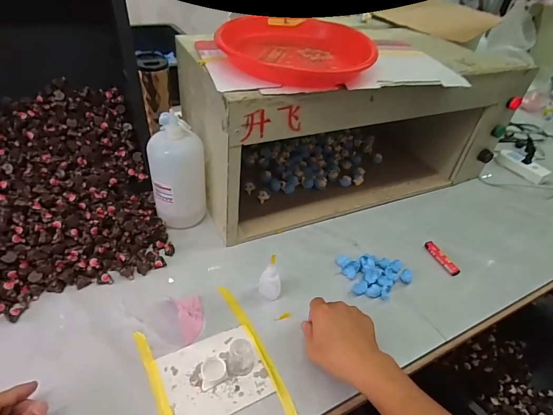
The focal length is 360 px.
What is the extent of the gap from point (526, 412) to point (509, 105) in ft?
2.31

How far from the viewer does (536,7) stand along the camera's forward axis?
126.3 centimetres

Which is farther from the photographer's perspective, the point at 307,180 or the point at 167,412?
the point at 307,180

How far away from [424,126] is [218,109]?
55.7 centimetres

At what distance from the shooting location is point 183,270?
23.47 inches

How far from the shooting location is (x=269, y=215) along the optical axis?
2.366 feet

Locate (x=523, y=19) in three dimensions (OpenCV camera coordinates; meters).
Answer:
(0.859, -0.652, 1.249)

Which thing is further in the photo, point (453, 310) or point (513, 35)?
point (513, 35)

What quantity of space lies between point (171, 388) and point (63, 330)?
7.12 inches

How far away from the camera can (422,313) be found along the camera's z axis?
582 mm

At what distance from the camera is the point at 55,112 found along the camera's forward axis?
65.7cm

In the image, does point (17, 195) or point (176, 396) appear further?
point (17, 195)

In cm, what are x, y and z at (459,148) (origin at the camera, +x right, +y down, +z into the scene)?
(40.7, -13.1, 80.0)

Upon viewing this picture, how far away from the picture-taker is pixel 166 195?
0.62 meters

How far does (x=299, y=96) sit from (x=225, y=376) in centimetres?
39.6

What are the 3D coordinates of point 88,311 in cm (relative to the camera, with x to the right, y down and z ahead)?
(-27.6, 15.3, 52.8)

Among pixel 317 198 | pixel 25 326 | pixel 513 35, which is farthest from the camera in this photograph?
pixel 513 35

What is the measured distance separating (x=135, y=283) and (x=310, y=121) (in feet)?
1.23

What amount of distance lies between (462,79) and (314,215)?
0.35 metres

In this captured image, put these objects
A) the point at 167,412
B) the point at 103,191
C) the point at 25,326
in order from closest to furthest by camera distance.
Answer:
the point at 167,412 < the point at 25,326 < the point at 103,191

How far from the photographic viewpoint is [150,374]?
46.8 centimetres

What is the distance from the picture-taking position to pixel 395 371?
418 millimetres

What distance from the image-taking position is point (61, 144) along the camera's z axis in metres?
0.64
